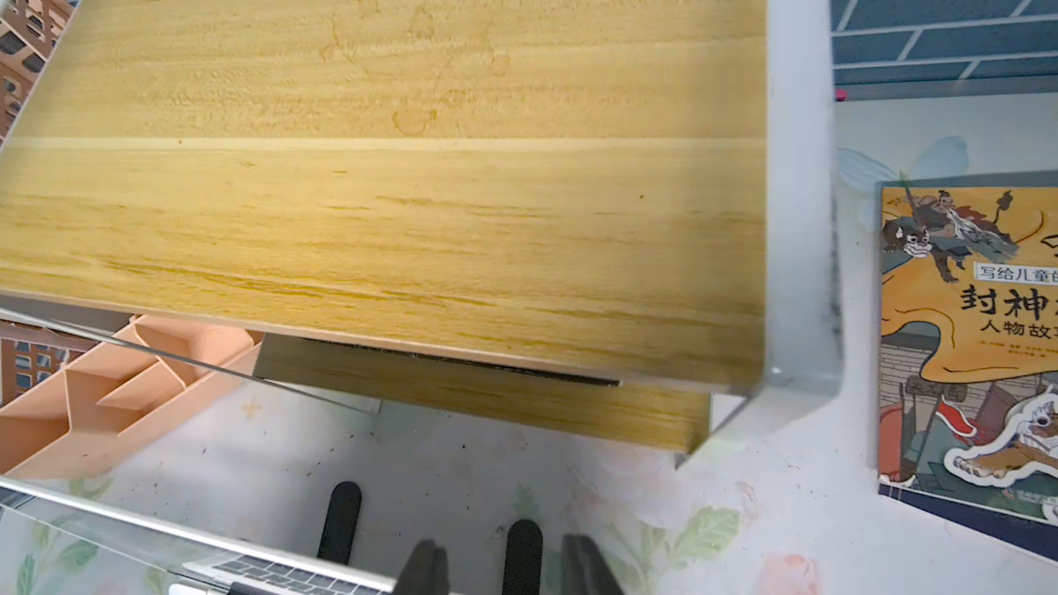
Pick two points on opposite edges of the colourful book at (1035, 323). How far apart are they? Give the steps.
True size ≈ 23.9 cm
Opposite edges: (1034, 520), (1037, 188)
Apparent size = √((1037 − 1034)² + (520 − 188)²) = 332 px
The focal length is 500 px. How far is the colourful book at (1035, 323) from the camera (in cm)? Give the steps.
Distance = focal length × true size / apparent size = 500 × 23.9 / 332 = 36.0 cm
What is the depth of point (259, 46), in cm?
18.7
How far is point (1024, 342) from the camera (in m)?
0.369
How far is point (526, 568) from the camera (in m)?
0.403
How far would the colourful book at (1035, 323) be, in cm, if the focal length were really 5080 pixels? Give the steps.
Distance = focal length × true size / apparent size = 5080 × 23.9 / 332 = 365.7 cm
